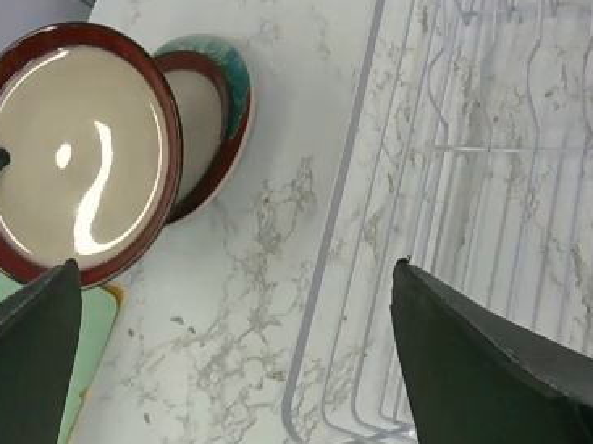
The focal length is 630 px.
How far is the point at x=416, y=125 from where the picture was taken (m)?
0.51 meters
Please determine how far apart the point at x=189, y=115 and the point at x=416, y=125 are. (in m)
0.23 meters
Give an estimate of the distance between the point at x=243, y=175 and the point at x=309, y=299. (in m)
0.15 meters
Using depth, how far is the point at x=160, y=94 from the point at x=60, y=251 (m)?
0.15 meters
Is the point at x=189, y=115 nearer the camera than the point at x=160, y=94, or is it the reverse?
the point at x=160, y=94
Estimate the distance between the camera and the point at x=60, y=251. (in m)
0.47 meters
Quick one: depth of the point at x=243, y=175 (m)?
0.59 meters
Estimate depth: the point at x=580, y=170. (in m)
0.43 meters
